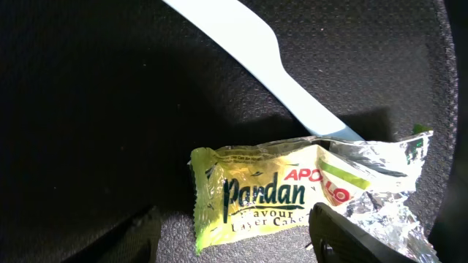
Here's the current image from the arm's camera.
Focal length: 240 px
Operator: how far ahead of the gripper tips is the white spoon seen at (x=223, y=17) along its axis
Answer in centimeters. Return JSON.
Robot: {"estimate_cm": 5.2}
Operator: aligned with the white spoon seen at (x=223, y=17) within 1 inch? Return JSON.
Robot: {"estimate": false}
